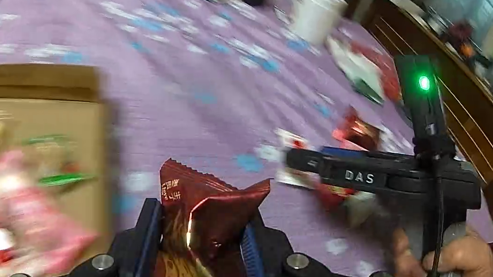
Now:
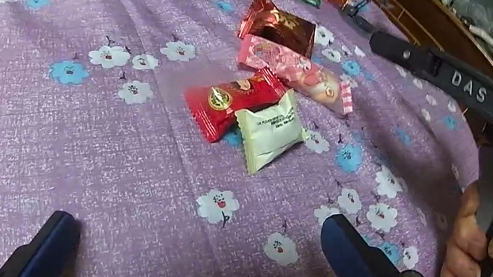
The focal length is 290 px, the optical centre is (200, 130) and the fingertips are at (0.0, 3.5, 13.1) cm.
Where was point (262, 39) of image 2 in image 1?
[353, 145]
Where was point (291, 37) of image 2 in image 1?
[370, 142]
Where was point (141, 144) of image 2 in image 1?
[290, 213]
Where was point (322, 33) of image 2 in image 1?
[384, 132]
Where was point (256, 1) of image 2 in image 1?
[350, 115]
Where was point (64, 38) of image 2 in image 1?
[237, 135]
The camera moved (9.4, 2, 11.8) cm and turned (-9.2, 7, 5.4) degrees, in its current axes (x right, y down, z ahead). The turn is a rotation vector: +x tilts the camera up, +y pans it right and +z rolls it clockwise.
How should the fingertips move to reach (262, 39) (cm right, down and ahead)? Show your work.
Match in image 1: (353, 145)
Lens distortion: too large to triangulate
Estimated depth ≈ 21.2 cm
Right of the camera ≈ 4.8 cm
Down from the camera ≈ -7.0 cm
Offset = (right, down, depth) - fingertips = (4.8, -7.0, 21.2) - (0.0, 3.5, 13.1) = (4.8, -10.5, 8.1) cm
If I closed now, would that point be between the fingertips? no
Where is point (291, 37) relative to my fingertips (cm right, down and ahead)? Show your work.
Match in image 1: (370, 142)
Lens distortion: too large to triangulate
Estimated depth ≈ 22.1 cm
Right of the camera ≈ 7.5 cm
Down from the camera ≈ -7.6 cm
Offset = (right, down, depth) - fingertips = (7.5, -7.6, 22.1) - (0.0, 3.5, 13.1) = (7.5, -11.1, 9.0) cm
If I closed now, would that point be between the fingertips? no
